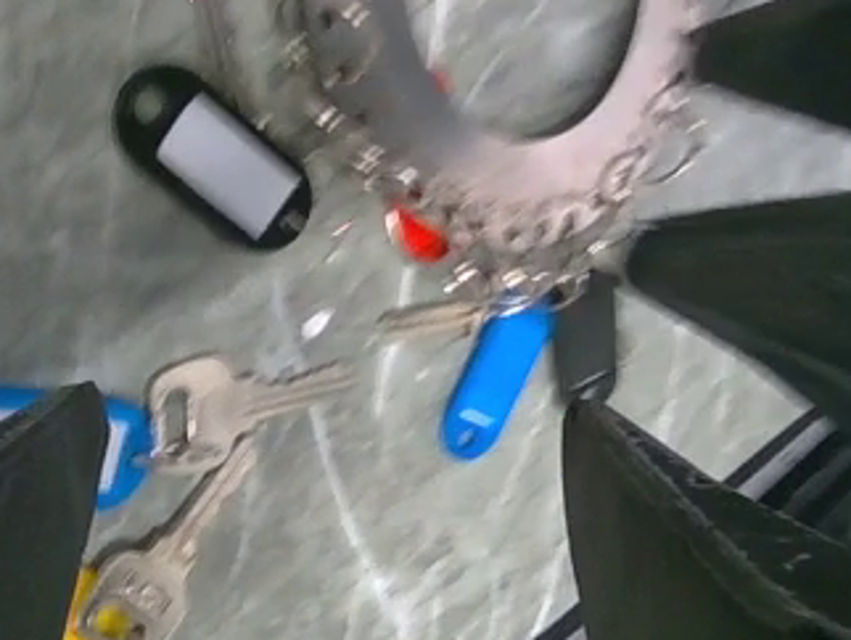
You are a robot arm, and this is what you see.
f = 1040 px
If a robot asked for the item further right, in the camera's view, chose wrongly, which did it take, the black-tagged key at [181, 130] or the blue key at [511, 347]?
(a) the blue key
(b) the black-tagged key

(b)

If the camera image were flipped horizontally, on which side of the blue key at [511, 347] would the black-tagged key at [181, 130] appear, right or left?
(a) right
(b) left

(a)

If objects in the photo were listed from top to bottom, which of the black-tagged key at [181, 130] or the blue key at [511, 347] would come earlier?
(a) the blue key
(b) the black-tagged key

(b)

